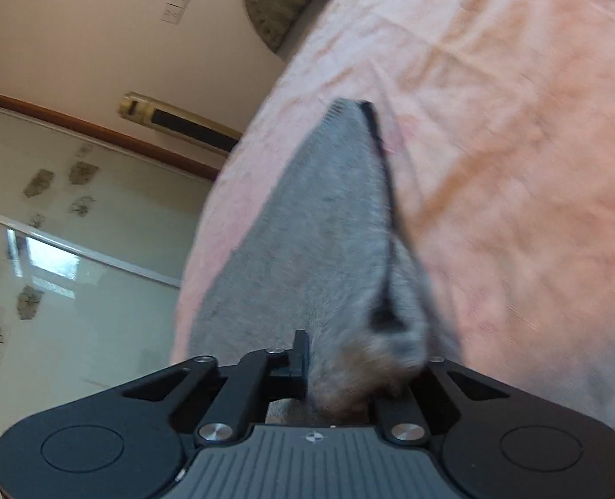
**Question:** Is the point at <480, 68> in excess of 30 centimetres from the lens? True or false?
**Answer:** false

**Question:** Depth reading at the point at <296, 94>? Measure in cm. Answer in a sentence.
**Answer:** The camera's distance to the point at <296, 94> comes out to 47.9 centimetres.

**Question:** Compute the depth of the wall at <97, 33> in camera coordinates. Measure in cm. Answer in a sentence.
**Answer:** From the lens, the wall at <97, 33> is about 106.3 centimetres away.

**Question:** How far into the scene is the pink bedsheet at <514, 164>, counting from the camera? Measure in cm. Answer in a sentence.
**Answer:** Looking through the camera, the pink bedsheet at <514, 164> is about 10.6 centimetres away.

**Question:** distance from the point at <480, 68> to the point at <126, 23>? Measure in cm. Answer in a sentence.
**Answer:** Measured in 3D, the distance from the point at <480, 68> to the point at <126, 23> is 163.3 centimetres.

